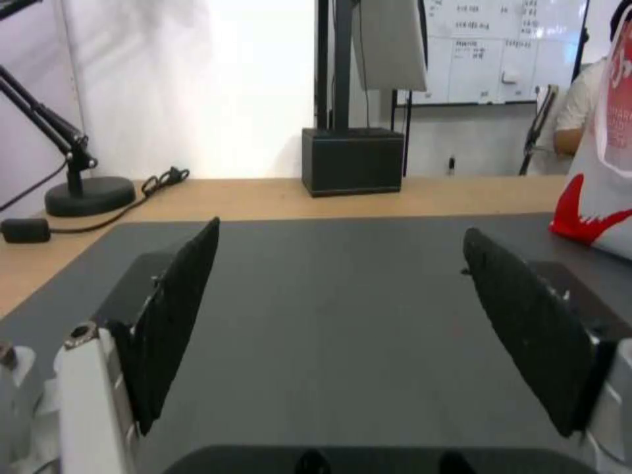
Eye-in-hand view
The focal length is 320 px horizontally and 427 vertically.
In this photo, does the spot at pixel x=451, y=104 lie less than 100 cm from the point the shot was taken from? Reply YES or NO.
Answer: NO
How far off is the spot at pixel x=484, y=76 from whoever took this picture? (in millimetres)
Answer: Approximately 2701 mm
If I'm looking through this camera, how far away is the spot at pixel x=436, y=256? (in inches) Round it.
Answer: Approximately 18 in
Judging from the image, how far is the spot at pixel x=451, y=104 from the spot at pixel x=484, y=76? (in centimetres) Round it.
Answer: Approximately 32 cm
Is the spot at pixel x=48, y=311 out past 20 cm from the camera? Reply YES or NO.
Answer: YES
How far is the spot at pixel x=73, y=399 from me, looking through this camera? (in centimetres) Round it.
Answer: Approximately 6 cm
